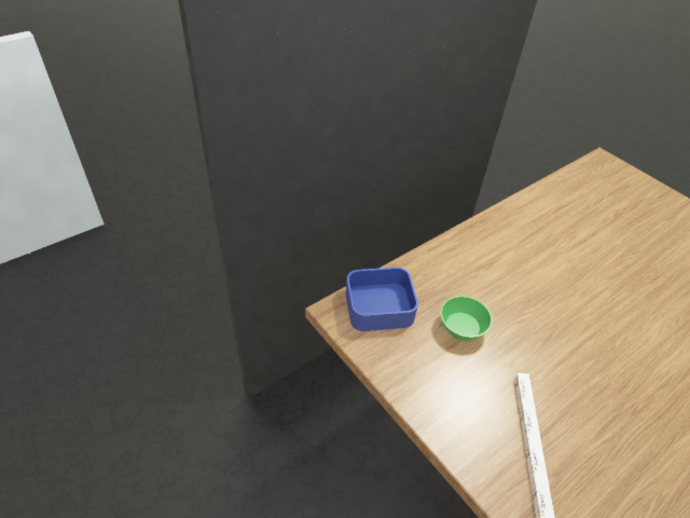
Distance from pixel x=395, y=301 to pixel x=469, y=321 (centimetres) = 14 centimetres
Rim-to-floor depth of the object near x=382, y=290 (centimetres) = 4 centimetres
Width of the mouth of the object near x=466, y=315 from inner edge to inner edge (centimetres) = 9 centimetres
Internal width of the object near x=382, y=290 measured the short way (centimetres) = 10 centimetres
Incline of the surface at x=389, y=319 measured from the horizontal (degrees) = 90 deg
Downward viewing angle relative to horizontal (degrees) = 46 deg
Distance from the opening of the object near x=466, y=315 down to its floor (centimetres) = 3 centimetres
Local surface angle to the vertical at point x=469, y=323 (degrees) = 89 deg
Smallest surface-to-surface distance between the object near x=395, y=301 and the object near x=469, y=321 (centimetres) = 4 centimetres
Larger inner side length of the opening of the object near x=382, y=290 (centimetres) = 11 centimetres
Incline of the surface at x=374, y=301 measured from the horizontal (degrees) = 0 deg
